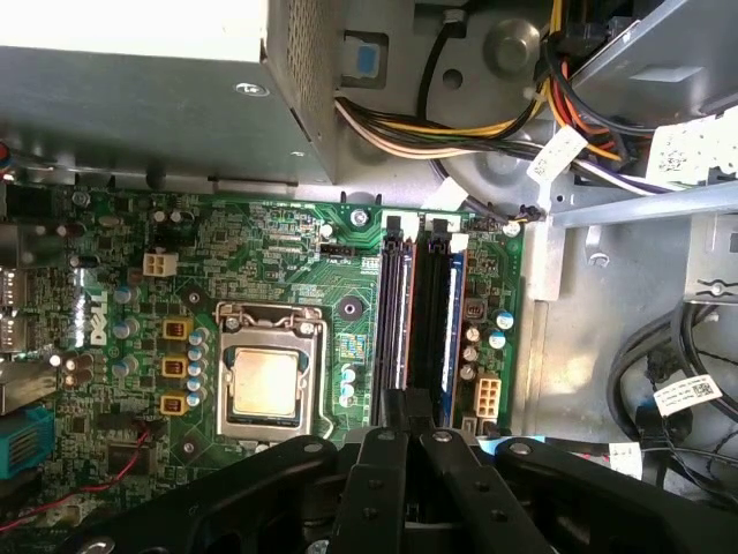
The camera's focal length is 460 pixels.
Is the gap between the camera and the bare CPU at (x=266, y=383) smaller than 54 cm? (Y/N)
Y

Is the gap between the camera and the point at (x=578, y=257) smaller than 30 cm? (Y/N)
Y

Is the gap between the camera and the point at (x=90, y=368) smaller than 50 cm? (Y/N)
Y

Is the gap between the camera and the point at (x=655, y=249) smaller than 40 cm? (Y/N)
Y

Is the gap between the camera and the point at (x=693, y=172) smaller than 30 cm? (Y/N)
Y

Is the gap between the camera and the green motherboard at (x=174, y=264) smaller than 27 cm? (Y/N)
Y

